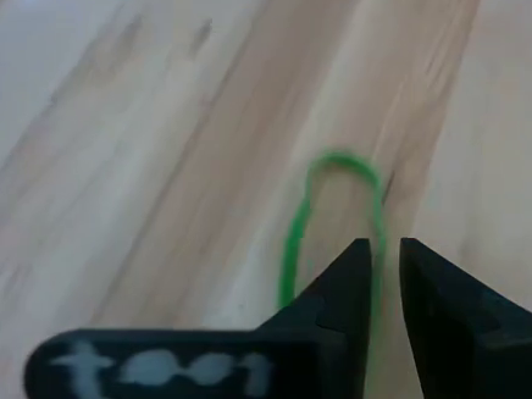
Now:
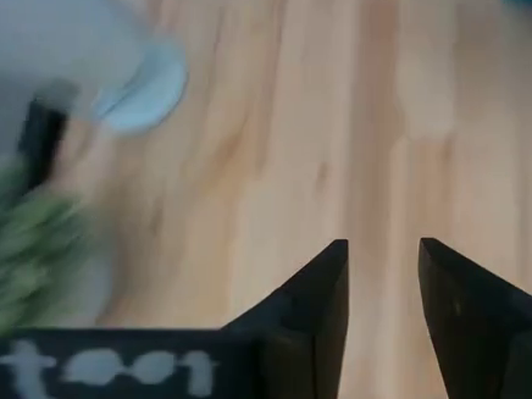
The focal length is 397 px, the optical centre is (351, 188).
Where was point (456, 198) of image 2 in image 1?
[478, 8]
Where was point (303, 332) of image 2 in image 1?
on the gripper
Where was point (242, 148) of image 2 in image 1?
out of view
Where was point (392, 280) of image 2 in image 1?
[317, 95]
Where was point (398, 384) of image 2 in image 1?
[251, 289]
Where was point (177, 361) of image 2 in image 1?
on the gripper
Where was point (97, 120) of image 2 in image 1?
out of view
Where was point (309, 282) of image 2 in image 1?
on the gripper
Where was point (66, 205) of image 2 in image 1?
out of view
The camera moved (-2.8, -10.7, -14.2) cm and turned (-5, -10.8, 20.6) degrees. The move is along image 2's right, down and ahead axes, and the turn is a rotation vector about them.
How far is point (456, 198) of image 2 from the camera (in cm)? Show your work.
Match in image 1: (478, 8)
Lens distortion: small
Without the rotation = (478, 8) rotated by (5, 10.8, -20.6) degrees = (484, -101)
Shift in y = -101 − 198 = -299 px
Pixels from centre = -101 − 188 = -289 px
Depth = (focal length × move down − pixels from centre × move ahead) ÷ shift = (397 × (-10.7) − (-289) × (-14.2)) ÷ (-299) = (-4247.9 − 4103.8) ÷ (-299) = -8351.7 ÷ (-299) = 27.9 cm
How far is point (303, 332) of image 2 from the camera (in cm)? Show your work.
Match in image 1: it moves with the camera, so can't triangulate
Depth by eye ≈ 5.9 cm
